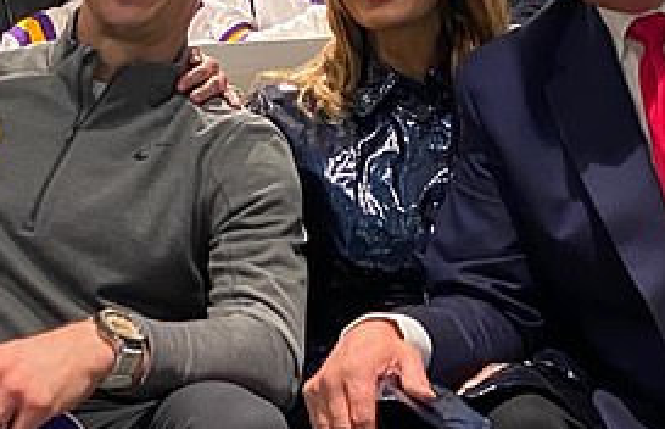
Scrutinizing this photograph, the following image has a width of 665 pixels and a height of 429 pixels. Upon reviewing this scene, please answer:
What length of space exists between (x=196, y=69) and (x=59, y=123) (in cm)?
18

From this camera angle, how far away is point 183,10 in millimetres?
1909

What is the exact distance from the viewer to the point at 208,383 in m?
1.57

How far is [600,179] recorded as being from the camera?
1657mm

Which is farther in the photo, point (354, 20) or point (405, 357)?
point (354, 20)

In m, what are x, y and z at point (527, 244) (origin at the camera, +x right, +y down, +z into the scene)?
(0.21, 0.03, 1.73)

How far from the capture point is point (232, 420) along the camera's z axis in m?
1.50

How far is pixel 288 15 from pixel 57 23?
55cm

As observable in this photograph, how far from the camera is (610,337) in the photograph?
1679mm

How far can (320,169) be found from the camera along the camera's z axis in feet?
6.48

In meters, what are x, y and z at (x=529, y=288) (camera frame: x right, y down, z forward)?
(0.22, 0.08, 1.76)

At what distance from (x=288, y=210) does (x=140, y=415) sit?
0.30m

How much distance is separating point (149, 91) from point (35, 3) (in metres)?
1.50

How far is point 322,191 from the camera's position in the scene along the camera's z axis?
1969 mm

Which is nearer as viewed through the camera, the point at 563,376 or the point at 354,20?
the point at 563,376

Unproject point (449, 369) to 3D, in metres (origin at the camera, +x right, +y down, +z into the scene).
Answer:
(0.12, 0.16, 1.64)

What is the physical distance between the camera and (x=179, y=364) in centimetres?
156

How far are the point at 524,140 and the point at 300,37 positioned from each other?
2.78 feet

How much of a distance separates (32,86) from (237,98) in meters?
0.25

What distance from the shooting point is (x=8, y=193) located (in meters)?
1.77

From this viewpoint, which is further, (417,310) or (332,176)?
(332,176)
